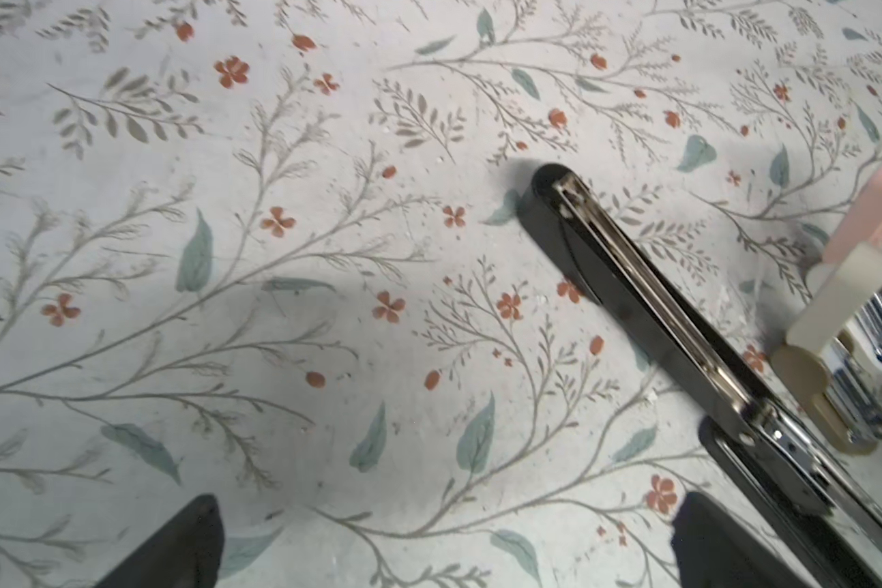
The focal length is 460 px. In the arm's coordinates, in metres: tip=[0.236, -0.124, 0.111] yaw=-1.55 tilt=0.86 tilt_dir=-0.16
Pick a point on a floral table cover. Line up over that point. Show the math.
Floral table cover: at (189, 93)
Where the gripper would land: (392, 488)
Offset right in the image ≈ -0.104 m
Offset up in the image ≈ 0.163 m
Image right, in the arm's axes = (cos(yaw), sin(yaw)) = (cos(-1.55), sin(-1.55)) = (0.021, -1.000)
Image up, in the arm's axes = (-sin(yaw), cos(yaw)) = (1.000, 0.021)
Move = offset right * image right + offset up * image up = -0.104 * (0.021, -1.000) + 0.163 * (1.000, 0.021) = (0.161, 0.107) m
New position = tip + move = (0.236, -0.124) + (0.161, 0.107) = (0.397, -0.017) m
Distance to move = sqrt(0.161^2 + 0.107^2) = 0.193 m
Lined up already (within 0.02 m)? 0.193 >= 0.02, so no
